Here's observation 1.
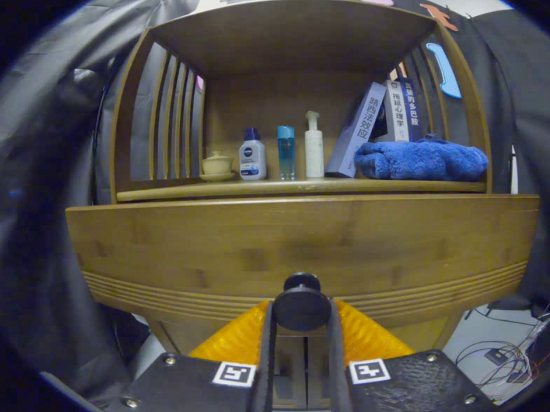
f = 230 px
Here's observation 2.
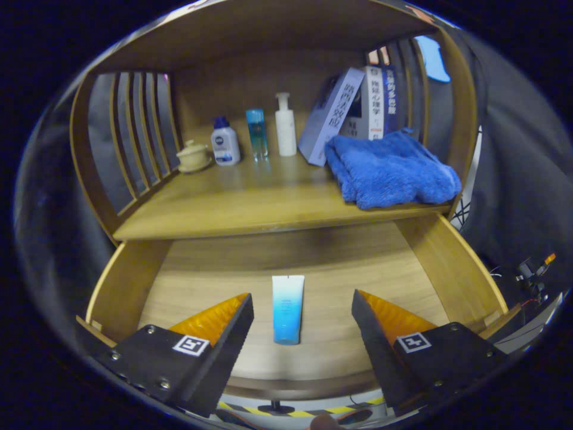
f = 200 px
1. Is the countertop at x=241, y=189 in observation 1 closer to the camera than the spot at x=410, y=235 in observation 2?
yes
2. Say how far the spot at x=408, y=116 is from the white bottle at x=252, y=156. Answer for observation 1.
36 centimeters
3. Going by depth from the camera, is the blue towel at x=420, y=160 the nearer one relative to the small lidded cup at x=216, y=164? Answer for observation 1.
yes
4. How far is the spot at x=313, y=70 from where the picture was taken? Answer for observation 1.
55 centimeters
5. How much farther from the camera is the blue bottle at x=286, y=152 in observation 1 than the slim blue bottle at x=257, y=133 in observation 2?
11 centimeters
